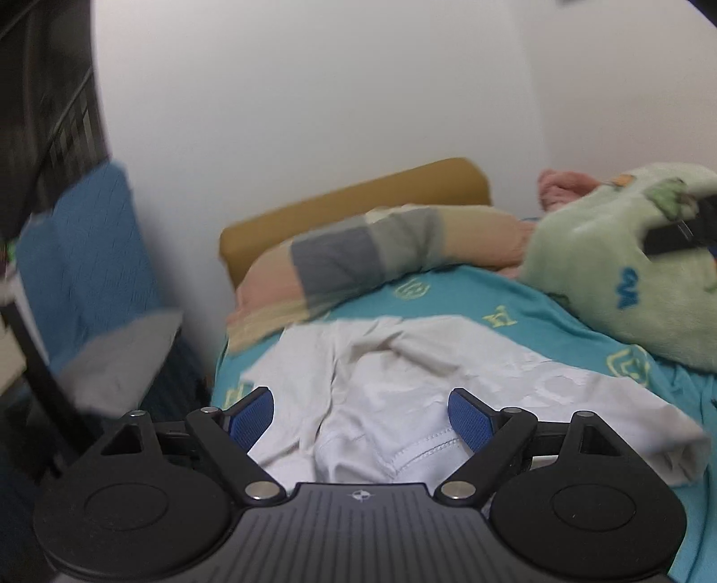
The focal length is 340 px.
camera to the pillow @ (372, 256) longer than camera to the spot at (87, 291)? No.
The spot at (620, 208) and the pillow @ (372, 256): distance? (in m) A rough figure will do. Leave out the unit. 0.44
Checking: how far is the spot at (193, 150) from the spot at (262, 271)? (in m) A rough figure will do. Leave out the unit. 0.58
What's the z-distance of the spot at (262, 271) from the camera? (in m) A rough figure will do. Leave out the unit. 0.64
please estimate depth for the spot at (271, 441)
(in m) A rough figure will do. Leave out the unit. 0.34
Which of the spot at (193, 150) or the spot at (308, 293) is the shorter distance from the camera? spot at (308, 293)
